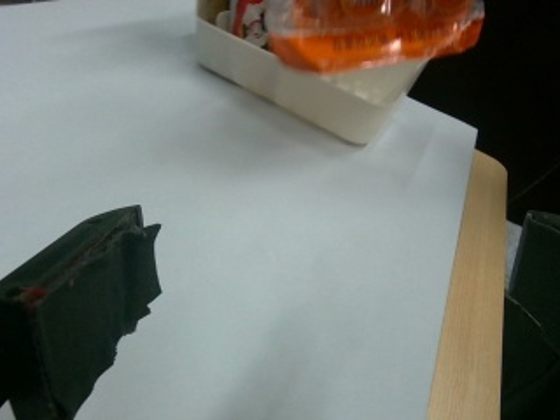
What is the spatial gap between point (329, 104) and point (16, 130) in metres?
0.253

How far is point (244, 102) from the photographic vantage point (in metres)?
0.389

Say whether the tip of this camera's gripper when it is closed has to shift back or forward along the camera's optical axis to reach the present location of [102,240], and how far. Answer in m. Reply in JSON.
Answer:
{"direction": "back", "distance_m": 0.042}

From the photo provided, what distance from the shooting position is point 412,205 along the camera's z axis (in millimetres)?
335

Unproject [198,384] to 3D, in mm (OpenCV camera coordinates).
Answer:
(-38, 82, 179)

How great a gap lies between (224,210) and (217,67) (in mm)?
205

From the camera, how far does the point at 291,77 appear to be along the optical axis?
364 millimetres

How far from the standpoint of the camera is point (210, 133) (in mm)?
332

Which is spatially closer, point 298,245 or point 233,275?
point 233,275

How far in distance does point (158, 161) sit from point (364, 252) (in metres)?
0.167

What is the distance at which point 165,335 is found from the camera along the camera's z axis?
192 mm

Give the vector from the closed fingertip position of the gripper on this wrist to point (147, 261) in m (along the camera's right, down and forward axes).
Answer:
(-0.042, 0.003, -0.031)

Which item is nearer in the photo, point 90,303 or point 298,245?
point 90,303

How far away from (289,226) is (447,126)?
32.2 cm

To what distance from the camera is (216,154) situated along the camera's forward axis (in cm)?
31.2

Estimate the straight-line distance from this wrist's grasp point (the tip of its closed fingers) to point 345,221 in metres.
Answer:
0.185

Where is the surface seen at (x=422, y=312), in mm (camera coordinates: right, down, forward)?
(95, 68, 248)

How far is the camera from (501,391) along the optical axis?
9.61 inches

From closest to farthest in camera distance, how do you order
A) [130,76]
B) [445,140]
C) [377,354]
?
[377,354]
[130,76]
[445,140]

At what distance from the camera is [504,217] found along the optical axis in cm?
40.0

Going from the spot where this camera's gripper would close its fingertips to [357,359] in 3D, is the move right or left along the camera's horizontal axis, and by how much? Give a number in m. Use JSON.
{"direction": "right", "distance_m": 0.030}

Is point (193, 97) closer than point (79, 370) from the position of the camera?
No

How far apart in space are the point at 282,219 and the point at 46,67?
0.835 feet

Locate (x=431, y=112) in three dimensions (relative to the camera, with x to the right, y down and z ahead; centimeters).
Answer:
(20.6, -13.2, 50.8)

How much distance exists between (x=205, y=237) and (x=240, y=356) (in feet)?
0.267

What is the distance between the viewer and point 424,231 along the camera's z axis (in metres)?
0.312

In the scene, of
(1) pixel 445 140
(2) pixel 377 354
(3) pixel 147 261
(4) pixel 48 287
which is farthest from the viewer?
(1) pixel 445 140
